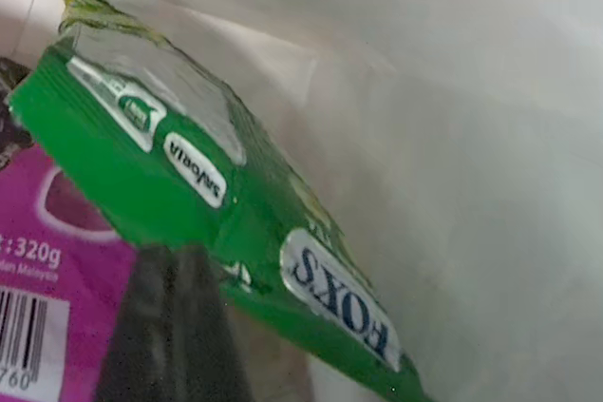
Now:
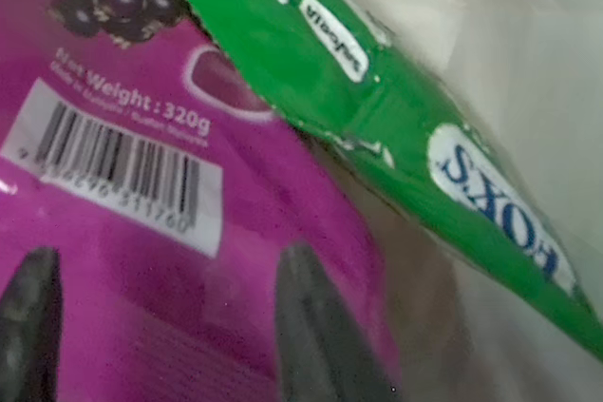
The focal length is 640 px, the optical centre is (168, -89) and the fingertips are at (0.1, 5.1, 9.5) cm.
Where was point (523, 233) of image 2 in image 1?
[359, 318]
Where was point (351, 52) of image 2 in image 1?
[211, 179]
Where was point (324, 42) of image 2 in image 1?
[185, 176]
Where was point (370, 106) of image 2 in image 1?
[229, 228]
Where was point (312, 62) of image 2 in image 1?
[174, 199]
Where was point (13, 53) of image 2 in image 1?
out of view
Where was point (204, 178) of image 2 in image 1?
[51, 320]
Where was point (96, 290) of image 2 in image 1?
out of view
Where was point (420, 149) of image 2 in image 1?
[272, 259]
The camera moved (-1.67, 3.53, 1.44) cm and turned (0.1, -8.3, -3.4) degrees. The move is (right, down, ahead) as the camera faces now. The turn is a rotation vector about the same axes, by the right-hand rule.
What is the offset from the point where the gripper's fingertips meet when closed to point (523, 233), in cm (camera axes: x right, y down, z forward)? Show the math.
In image 1: (359, 318)
Lens distortion: small, but non-square pixels can throw off triangulation
Depth ≈ 14.6 cm
Right of the camera ≈ 8.1 cm
Down from the camera ≈ 6.8 cm
Offset = (right, down, depth) - fingertips = (8.1, 6.8, 14.6) - (0.1, 5.1, 9.5) = (8.0, 1.7, 5.1) cm
Would closing now pinch that exact spot? no
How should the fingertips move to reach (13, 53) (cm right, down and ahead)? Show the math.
In image 1: out of view, so can't triangulate
Depth ≈ 14.1 cm
Right of the camera ≈ -3.4 cm
Down from the camera ≈ 2.9 cm
Offset = (right, down, depth) - fingertips = (-3.4, 2.9, 14.1) - (0.1, 5.1, 9.5) = (-3.5, -2.2, 4.6) cm
Would closing now pinch that exact spot? no
